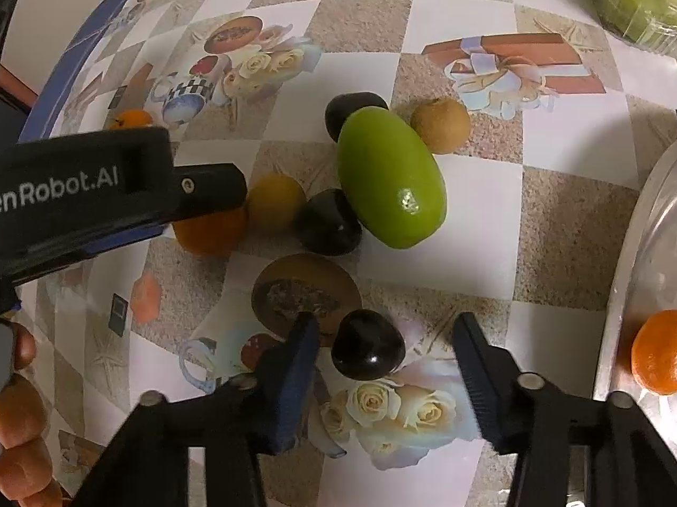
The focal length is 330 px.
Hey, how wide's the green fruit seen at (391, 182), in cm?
Approximately 3.4 centimetres.
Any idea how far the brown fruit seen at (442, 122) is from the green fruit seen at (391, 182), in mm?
Estimated: 40 millimetres.
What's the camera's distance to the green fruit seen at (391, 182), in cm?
Maybe 11.0 centimetres.
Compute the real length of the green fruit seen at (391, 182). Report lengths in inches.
That's around 2.2 inches.
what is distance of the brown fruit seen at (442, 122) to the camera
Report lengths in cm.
12.7 centimetres.
